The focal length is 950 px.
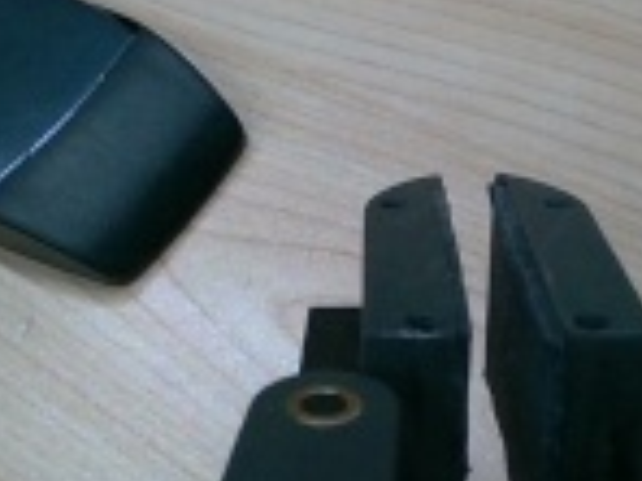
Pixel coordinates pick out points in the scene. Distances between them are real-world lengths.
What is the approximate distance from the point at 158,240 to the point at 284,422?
0.346 ft

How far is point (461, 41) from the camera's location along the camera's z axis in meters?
0.184

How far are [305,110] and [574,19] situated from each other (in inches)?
2.20

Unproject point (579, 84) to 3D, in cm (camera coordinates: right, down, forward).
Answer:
(4.9, -2.9, 17.4)

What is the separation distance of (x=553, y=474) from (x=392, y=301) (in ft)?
0.064

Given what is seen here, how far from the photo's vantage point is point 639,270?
0.153m

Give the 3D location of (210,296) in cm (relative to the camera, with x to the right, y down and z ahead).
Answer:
(-1.9, 1.0, 16.7)

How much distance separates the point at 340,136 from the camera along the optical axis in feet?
0.584

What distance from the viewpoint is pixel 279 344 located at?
160 mm

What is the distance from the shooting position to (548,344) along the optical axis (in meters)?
0.075

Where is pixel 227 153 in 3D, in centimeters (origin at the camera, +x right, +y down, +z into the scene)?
(-1.7, -1.6, 17.6)

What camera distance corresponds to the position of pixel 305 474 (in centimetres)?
6.4

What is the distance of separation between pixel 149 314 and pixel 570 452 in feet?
0.343

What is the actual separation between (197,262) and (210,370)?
2.1 cm

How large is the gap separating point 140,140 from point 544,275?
0.103 metres

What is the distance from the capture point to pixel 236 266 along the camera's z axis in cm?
16.9

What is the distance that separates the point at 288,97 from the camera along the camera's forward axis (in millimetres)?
185

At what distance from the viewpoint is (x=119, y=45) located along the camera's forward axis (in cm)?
17.6
